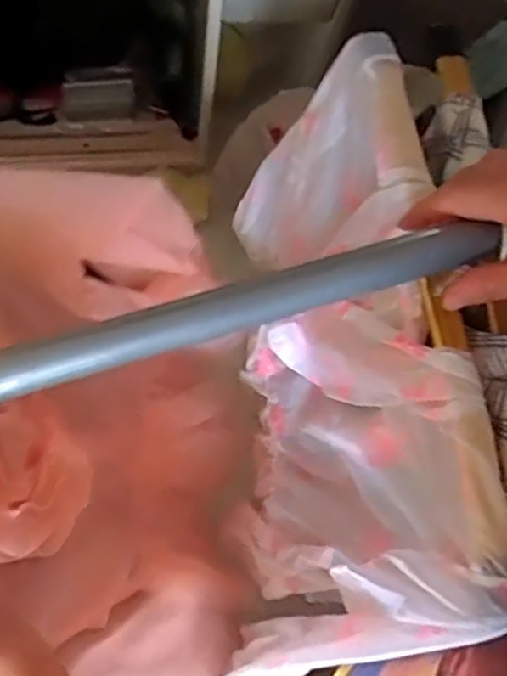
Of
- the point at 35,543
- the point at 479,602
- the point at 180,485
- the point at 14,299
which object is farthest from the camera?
the point at 180,485

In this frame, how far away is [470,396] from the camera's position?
40.0 centimetres

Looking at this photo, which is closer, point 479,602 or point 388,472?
point 479,602

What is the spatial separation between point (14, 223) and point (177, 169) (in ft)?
3.117

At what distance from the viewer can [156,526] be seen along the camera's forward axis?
756 millimetres

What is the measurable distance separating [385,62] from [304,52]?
3.130ft

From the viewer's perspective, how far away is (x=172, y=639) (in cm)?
66.8

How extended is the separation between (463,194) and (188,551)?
573mm

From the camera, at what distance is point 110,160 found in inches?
54.45

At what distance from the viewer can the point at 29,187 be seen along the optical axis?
0.530m

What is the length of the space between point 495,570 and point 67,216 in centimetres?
44.1

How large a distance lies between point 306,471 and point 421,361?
27.9 centimetres

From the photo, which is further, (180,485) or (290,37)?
(290,37)

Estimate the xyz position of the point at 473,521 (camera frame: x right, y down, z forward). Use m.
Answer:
(0.123, 0.105, 0.386)

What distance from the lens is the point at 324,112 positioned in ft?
1.830

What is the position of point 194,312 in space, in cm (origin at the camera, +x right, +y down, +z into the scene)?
(-3.1, -1.3, 34.1)

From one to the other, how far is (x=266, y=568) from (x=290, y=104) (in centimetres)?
77.7

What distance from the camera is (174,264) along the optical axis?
750 mm

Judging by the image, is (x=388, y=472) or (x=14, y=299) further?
(x=14, y=299)

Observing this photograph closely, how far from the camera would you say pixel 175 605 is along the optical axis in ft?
2.357

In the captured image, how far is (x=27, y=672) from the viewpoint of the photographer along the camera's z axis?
0.332 meters

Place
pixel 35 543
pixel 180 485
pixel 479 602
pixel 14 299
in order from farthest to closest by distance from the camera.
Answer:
pixel 180 485
pixel 14 299
pixel 35 543
pixel 479 602

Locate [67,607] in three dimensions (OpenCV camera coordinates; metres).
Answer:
(-0.164, 0.238, 0.561)
